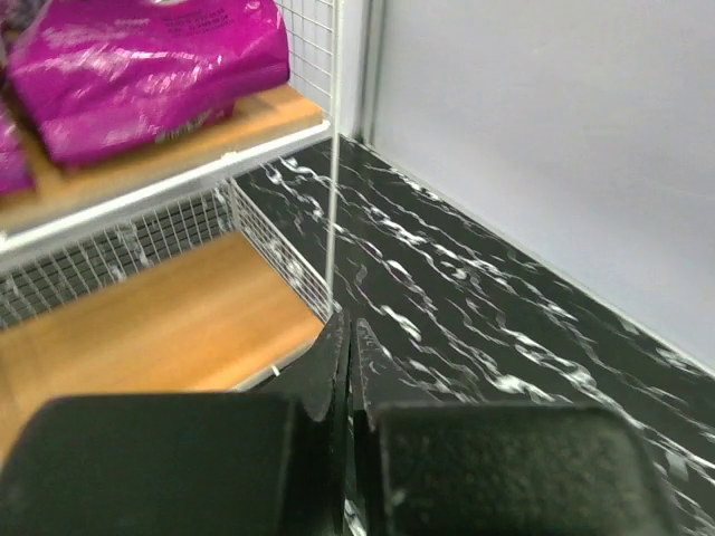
camera to point (115, 382) distance pls
Round it.
Answer: approx. 16 in
what depth is point (640, 295) at
Round it.
Answer: approx. 21 in
Can you tell how far point (218, 51) is from the camera? Round it.
Answer: approx. 9 in
Looking at this photo, is point (684, 331) farther from the camera than point (216, 102)? Reply YES or NO.
Answer: YES
Is point (628, 245) nearer than 9 in to the camera or not? Reply YES or NO.
Answer: NO
So how far away from us is point (302, 303) in this picture? Round it.
Answer: approx. 19 in
